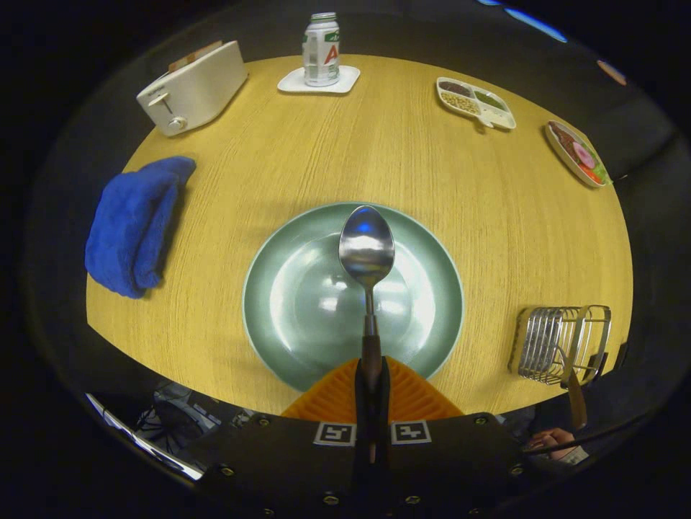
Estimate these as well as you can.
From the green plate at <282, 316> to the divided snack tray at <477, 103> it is 51.4 cm.
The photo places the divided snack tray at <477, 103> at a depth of 28.7 cm.
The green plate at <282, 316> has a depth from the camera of 20.7 cm.
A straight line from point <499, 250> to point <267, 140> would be 34.1 cm long.
